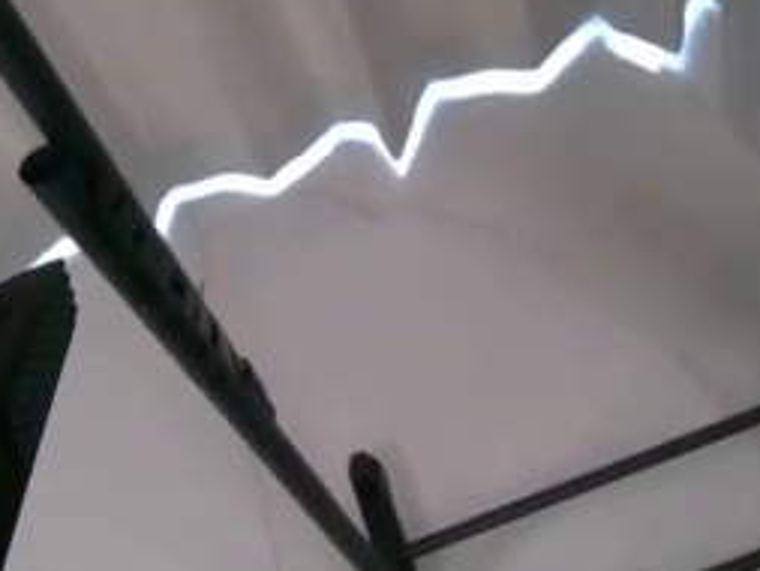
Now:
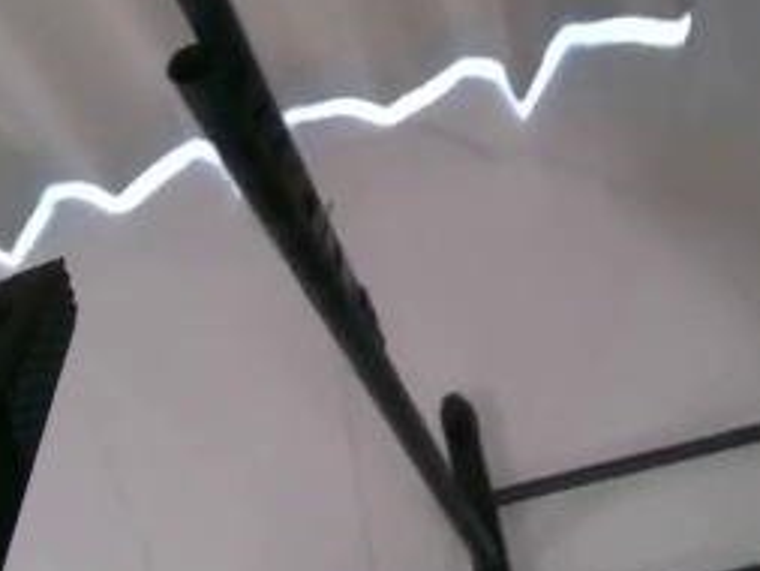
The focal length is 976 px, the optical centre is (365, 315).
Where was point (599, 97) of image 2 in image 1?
[475, 148]
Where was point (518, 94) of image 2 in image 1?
[394, 153]
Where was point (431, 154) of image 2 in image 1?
[316, 219]
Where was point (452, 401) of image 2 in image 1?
[359, 460]
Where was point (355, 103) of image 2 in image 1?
[237, 178]
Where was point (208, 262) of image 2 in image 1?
[105, 347]
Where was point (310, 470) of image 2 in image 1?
[226, 545]
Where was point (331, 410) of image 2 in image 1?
[242, 482]
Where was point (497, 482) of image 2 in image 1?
[411, 534]
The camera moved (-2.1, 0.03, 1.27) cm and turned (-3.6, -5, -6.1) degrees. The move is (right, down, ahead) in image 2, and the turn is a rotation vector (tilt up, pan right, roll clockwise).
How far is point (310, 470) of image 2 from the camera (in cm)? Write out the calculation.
Match in image 1: (226, 545)
Lens distortion: small
With the camera's turn undone = (226, 545) rotated by (3.6, 5, 6.1) degrees = (293, 468)
Parallax in x = 293 - 310 = -17 px
Pixels from centre = 293 - 365 = -72 px
Depth = (focal length · move right - pixels from centre · move ahead) / parallax = (976 · (-2.1) - (-72) · 1.27) / (-17) = (-2049.6 - (-91.44)) / (-17) = -1958.16 / (-17) = 115.2 cm
